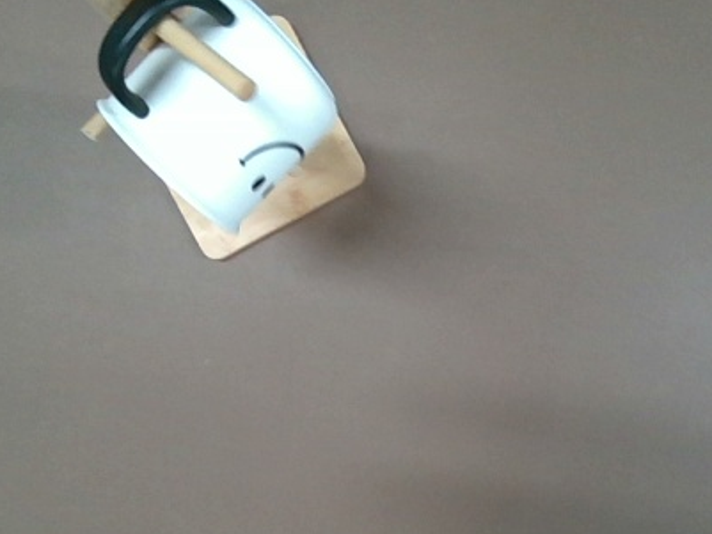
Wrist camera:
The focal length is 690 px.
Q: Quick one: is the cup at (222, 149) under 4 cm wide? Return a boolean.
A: false
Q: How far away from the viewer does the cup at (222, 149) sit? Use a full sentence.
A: The cup at (222, 149) appears at a camera distance of 31.5 cm.
